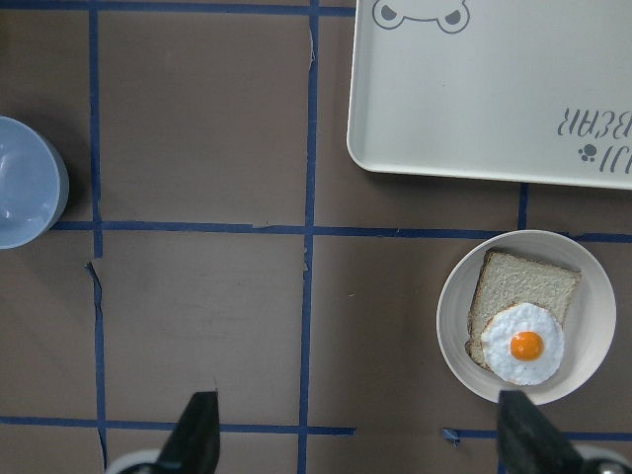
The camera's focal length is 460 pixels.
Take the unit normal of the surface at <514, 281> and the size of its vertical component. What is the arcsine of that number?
86°

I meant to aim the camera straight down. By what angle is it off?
6°

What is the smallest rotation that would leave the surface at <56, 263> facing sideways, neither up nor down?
90°

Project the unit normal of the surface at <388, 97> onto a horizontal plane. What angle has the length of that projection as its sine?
0°

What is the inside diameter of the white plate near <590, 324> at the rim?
19 cm

